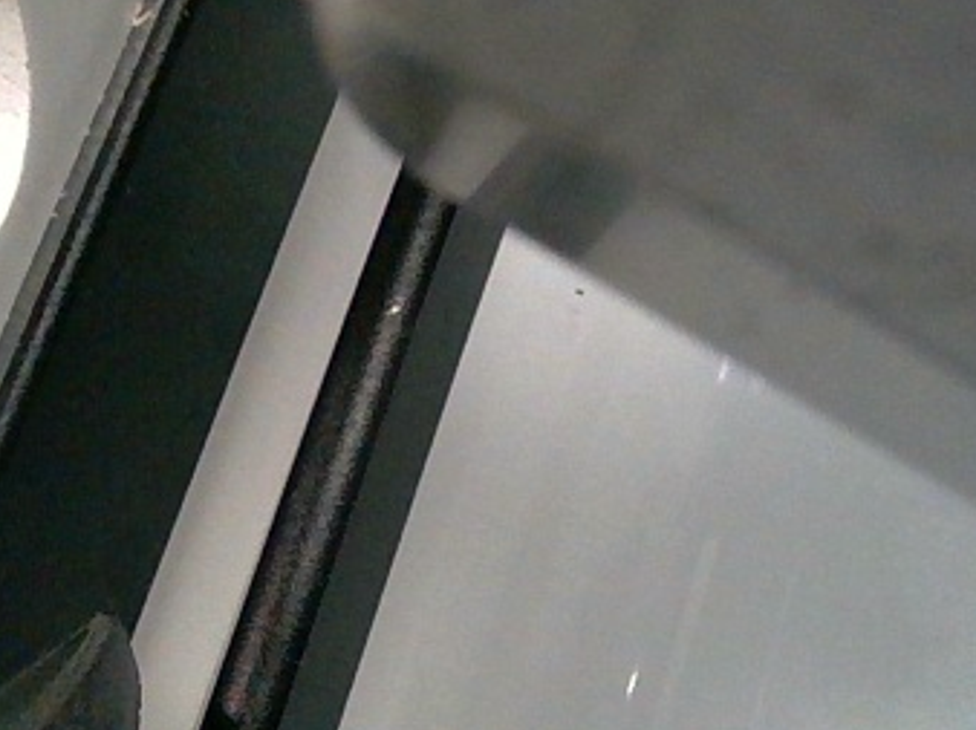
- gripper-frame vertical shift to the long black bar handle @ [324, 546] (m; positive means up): 0.012
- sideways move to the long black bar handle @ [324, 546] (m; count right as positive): -0.022
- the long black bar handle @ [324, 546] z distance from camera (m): 0.097
